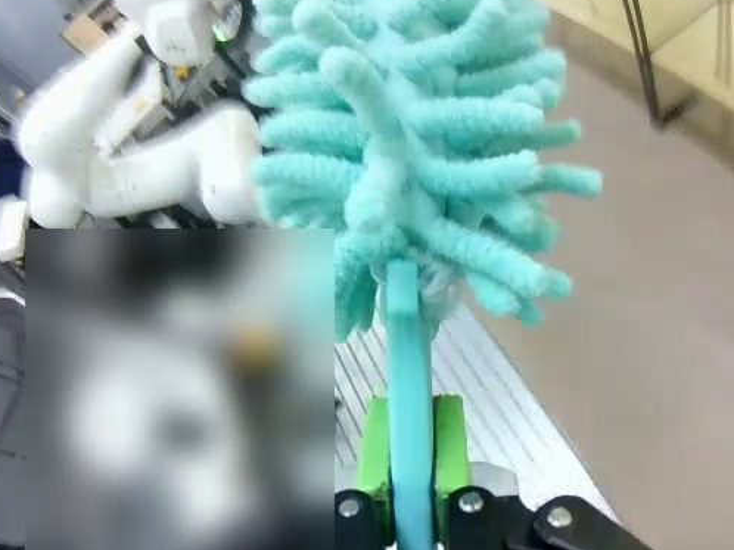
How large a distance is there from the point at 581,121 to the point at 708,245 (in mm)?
315

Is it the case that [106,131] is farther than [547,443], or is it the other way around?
[106,131]

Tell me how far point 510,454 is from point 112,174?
0.811 metres

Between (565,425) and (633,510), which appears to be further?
(565,425)

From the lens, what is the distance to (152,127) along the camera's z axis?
2.378 meters

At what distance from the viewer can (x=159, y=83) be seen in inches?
88.67

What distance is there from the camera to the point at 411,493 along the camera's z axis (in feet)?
0.347

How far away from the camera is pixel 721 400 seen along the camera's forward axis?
0.530 meters

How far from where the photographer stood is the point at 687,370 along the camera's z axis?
0.570 metres

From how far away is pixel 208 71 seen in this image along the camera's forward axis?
7.225 ft

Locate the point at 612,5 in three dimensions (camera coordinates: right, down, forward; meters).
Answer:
(0.375, -0.425, 0.695)

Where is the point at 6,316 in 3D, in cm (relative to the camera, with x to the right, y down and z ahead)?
(-274.7, 29.7, 340.1)

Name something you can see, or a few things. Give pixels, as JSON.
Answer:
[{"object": "teal duster", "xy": [406, 112]}]

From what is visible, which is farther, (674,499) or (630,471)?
(630,471)

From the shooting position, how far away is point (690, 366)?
22.43 inches

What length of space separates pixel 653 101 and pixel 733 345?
0.374 metres

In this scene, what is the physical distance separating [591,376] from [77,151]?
871 millimetres

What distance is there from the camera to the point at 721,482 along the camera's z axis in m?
0.488
